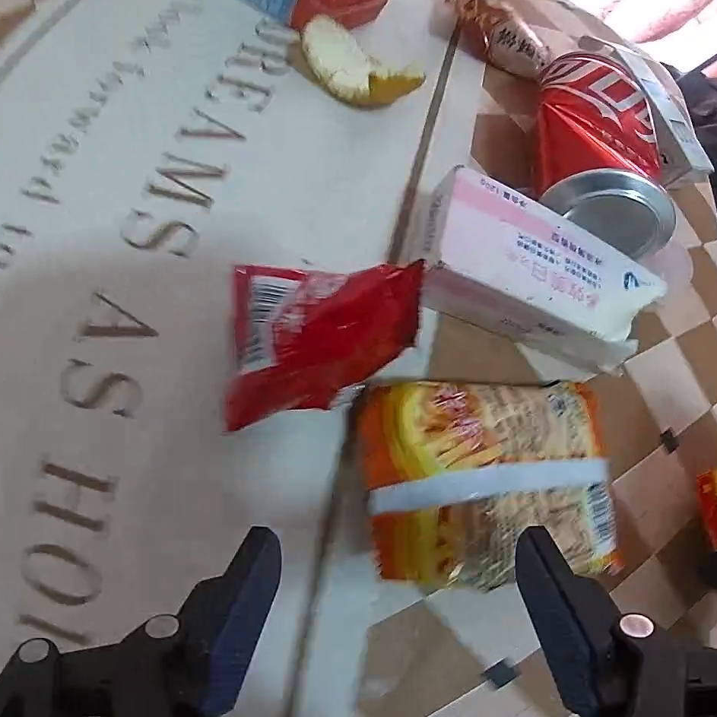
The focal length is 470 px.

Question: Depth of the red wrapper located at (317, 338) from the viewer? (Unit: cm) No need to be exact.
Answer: Close to 12cm.

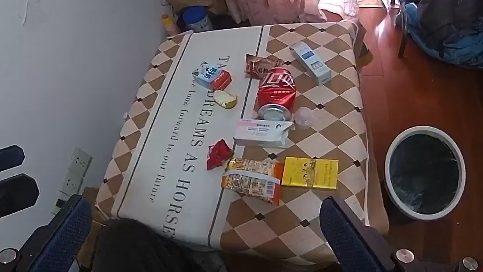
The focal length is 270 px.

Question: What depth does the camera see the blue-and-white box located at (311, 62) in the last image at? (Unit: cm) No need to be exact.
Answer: The camera is 55cm from the blue-and-white box located at (311, 62) in the last image.

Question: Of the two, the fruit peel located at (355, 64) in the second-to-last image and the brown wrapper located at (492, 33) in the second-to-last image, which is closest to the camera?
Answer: Going with the fruit peel.

